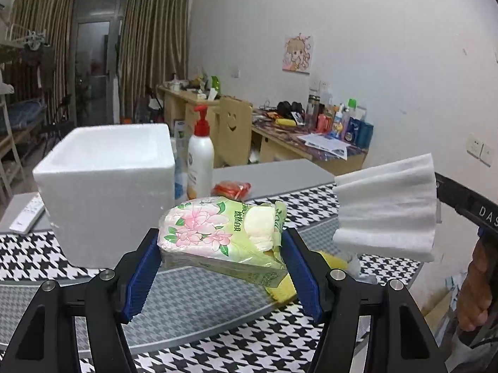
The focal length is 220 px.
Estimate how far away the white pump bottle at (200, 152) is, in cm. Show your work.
Actual size ≈ 4.7 cm
Endpoints: (187, 152), (214, 152)
Size in pixels = 214 − 187 = 27 px
Distance = focal length × actual size ÷ size in pixels = 220 × 4.7 ÷ 27 = 38.3 cm
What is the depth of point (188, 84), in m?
2.841
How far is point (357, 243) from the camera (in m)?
0.164
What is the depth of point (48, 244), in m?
0.269
